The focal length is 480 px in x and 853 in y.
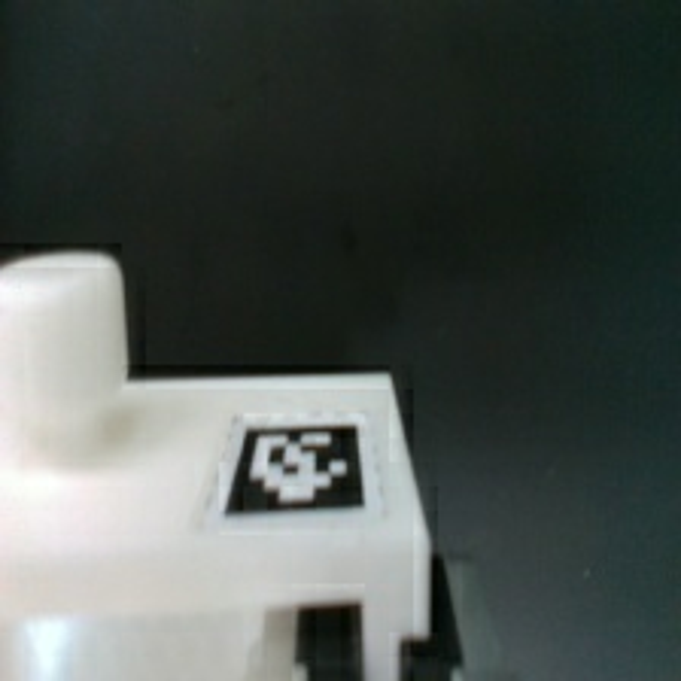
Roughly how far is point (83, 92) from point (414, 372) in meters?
0.094

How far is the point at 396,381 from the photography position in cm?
12.8

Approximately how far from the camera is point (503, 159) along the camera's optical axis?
0.413 ft

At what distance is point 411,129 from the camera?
0.125 metres

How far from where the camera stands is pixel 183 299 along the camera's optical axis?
126mm

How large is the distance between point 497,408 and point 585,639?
4.5cm

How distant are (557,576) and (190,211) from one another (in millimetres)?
113

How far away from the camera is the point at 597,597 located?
0.133m

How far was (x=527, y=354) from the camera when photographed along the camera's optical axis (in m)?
0.129

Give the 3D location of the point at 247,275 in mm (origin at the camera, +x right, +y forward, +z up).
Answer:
(-26, 126, 9)

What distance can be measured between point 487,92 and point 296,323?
0.198ft

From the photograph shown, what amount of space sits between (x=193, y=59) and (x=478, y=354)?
3.38 inches

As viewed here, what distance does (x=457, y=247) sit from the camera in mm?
127

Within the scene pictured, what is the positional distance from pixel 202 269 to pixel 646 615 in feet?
0.435

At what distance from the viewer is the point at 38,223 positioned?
0.124 meters

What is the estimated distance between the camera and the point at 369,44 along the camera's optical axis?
0.123 m

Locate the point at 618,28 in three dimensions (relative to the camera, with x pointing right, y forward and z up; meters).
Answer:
(0.071, 0.124, 0.045)

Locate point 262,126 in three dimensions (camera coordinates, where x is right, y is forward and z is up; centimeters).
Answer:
(-2.1, 12.4, 3.0)
